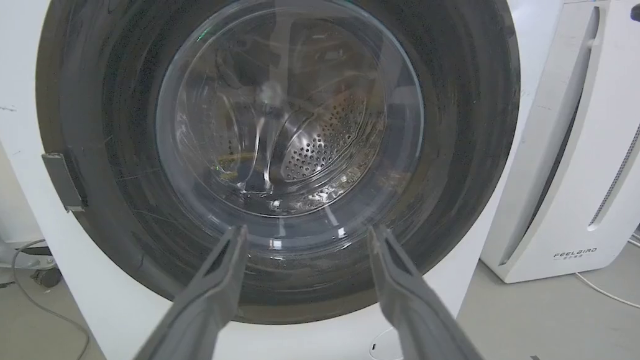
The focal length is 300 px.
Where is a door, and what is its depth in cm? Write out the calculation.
Location: (466, 124)
Opposite edges: (45, 162), (505, 162)
Apparent size = 505 − 45 = 460 px
Physical size ≈ 48.9 cm
Distance = focal length × physical size ÷ apparent size = 300 × 48.9 ÷ 460 = 31.9 cm
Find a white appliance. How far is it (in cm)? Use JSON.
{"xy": [603, 155], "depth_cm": 63.2}
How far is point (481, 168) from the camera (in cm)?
36.2
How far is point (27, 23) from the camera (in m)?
0.258
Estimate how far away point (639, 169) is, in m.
0.669
